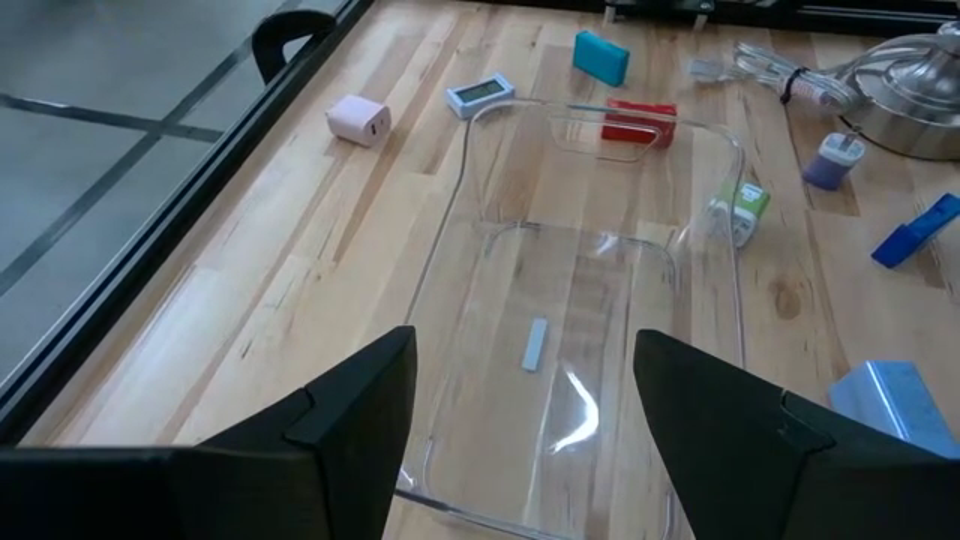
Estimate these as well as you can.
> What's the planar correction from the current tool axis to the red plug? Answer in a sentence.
Shift it 0.154 m right and 0.022 m up.
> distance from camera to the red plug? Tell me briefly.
Roughly 0.460 m.
